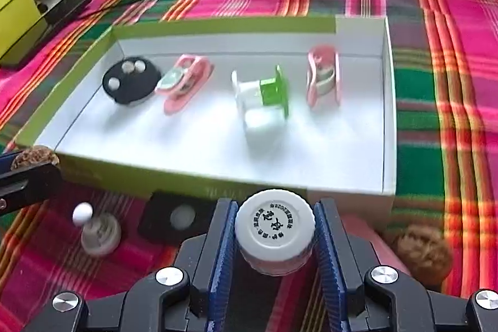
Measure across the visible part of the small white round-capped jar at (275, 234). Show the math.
Real size ≈ 2.9 cm
Opposite edges: (275, 189), (275, 276)
Apparent size = 276 - 189 = 87 px
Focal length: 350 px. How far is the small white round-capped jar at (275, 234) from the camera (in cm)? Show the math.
Distance = focal length · real size / apparent size = 350 · 2.9 / 87 = 11.7 cm
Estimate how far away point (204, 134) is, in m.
0.224
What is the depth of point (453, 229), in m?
0.153
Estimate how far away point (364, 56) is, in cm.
25.5
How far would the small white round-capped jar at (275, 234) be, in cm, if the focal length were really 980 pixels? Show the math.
Distance = focal length · real size / apparent size = 980 · 2.9 / 87 = 32.7 cm
